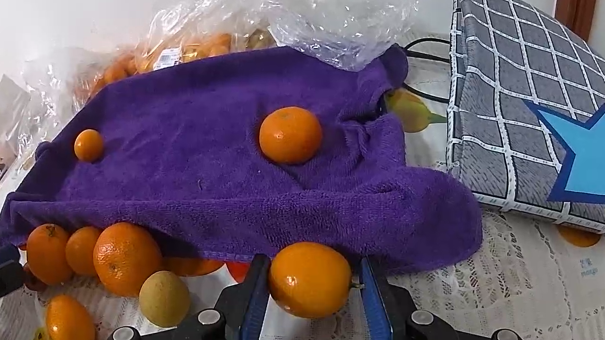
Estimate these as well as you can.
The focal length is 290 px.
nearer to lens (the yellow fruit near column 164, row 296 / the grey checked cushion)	yellow fruit
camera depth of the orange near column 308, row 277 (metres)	0.102
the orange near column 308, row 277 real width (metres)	0.031
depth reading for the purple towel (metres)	0.200
